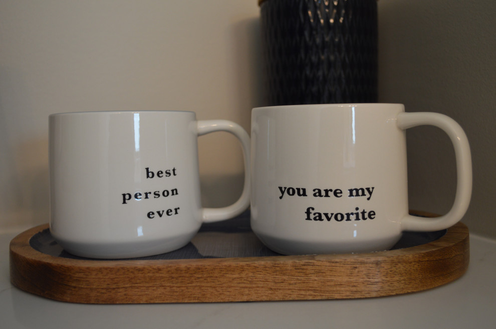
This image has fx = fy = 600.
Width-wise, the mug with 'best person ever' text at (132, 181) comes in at 4.9 in.
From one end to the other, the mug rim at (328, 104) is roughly 3.5 in.
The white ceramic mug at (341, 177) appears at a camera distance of 14.1 in.
